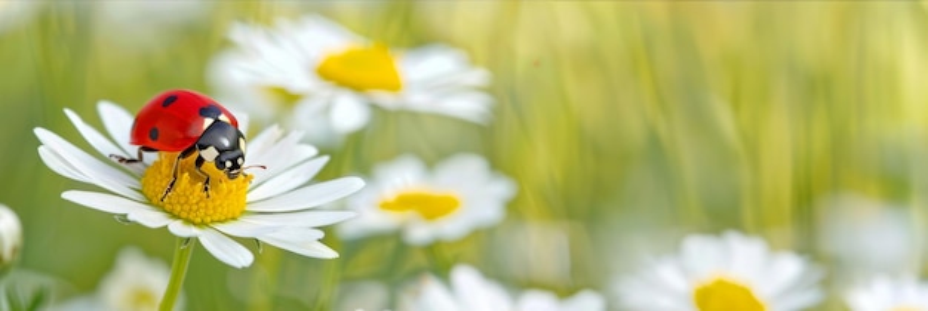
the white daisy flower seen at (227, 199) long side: 0.02 m.
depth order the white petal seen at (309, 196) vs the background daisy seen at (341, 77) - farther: The background daisy.
